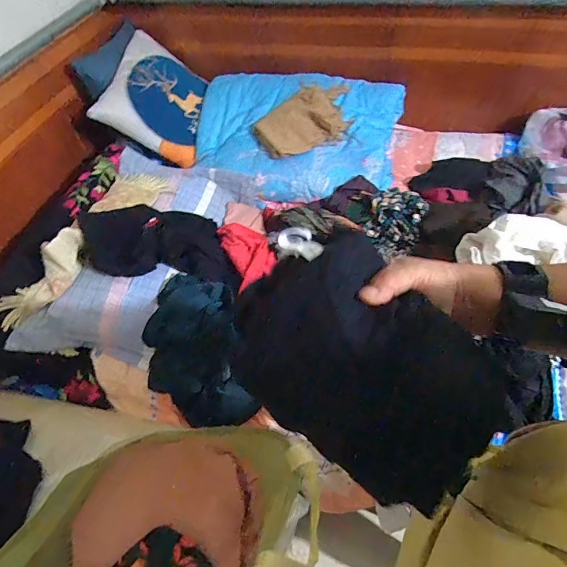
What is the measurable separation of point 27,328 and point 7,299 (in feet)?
0.275

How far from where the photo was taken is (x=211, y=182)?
3.806 feet

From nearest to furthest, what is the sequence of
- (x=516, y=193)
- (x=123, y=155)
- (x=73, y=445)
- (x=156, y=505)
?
(x=156, y=505), (x=73, y=445), (x=516, y=193), (x=123, y=155)

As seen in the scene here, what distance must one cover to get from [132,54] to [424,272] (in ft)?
4.292

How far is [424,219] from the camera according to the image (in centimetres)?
104.1

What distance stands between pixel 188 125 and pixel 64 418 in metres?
0.920

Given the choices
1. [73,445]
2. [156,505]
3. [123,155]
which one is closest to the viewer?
[156,505]

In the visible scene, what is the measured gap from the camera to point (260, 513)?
0.577m

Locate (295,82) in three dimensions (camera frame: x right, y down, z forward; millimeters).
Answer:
(38, -646, 1214)

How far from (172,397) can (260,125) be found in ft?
2.687

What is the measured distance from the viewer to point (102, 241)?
0.934 m

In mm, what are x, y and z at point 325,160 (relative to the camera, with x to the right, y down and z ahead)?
(128, -377, 1160)

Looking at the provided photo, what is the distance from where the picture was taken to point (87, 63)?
1180mm

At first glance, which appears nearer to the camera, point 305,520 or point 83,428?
point 305,520

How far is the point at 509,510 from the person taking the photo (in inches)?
10.54

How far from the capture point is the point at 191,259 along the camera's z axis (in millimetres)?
964

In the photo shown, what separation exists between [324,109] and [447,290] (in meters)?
1.007

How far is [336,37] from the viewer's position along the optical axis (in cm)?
117.8

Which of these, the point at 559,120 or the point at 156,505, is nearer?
the point at 156,505

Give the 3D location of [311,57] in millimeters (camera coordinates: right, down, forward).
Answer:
(98, -796, 1333)

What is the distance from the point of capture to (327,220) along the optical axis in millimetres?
1072

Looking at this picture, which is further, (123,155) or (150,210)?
(123,155)

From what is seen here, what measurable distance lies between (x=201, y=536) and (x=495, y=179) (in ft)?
3.597
